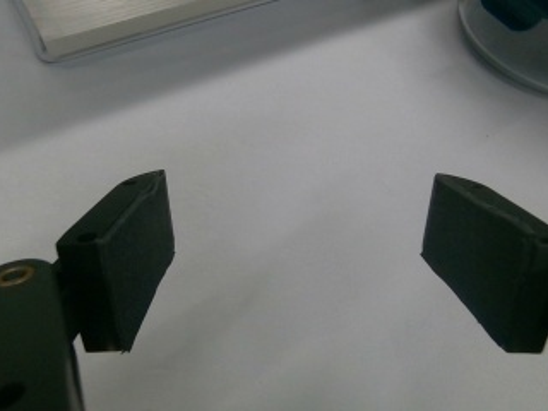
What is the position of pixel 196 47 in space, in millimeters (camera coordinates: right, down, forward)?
(-45, -92, 216)

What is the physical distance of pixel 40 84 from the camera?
0.614 ft

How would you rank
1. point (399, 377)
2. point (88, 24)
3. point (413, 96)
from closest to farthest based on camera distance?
point (399, 377)
point (88, 24)
point (413, 96)

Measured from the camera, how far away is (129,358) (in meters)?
0.131

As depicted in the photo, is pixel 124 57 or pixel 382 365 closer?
pixel 382 365

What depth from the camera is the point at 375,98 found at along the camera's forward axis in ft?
0.703

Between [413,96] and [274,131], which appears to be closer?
[274,131]

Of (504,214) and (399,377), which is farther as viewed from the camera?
(399,377)

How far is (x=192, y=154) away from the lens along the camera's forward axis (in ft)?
0.584

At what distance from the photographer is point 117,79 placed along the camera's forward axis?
0.195m

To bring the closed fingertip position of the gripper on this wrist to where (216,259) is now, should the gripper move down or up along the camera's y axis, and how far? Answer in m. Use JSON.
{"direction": "down", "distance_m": 0.027}

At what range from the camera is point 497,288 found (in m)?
0.080

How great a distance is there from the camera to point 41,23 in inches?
7.46

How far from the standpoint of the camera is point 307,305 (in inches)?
5.86

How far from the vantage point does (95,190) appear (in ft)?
0.530

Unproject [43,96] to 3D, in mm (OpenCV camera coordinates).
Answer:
(-115, -54, 184)

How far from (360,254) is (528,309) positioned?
89 millimetres

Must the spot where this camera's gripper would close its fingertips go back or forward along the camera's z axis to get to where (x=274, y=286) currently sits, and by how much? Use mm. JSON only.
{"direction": "forward", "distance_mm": 43}

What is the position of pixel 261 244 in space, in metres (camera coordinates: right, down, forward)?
(-0.005, 0.016, 0.159)

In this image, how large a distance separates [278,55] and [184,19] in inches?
2.28

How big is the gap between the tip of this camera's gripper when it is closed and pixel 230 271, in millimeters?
58

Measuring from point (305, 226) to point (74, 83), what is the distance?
0.458ft

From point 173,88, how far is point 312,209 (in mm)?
99

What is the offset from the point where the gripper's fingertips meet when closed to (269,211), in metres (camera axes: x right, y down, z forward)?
(-0.007, 0.007, 0.060)

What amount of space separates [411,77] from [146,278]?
20.5 cm

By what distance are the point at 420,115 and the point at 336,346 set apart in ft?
0.460

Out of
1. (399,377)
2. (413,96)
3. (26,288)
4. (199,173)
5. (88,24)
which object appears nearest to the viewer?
(26,288)
